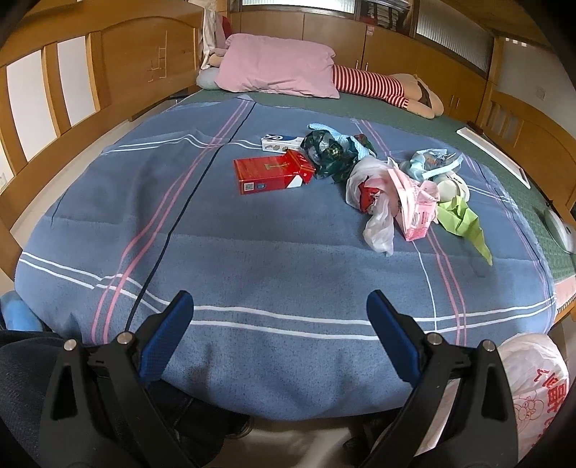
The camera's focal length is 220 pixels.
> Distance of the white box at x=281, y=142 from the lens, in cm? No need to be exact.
35
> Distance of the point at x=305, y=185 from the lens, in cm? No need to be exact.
30
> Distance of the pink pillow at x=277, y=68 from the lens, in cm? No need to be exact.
69
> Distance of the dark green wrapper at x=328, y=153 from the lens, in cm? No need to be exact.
29
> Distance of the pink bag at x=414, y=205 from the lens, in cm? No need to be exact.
20
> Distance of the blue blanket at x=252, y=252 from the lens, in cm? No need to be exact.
21
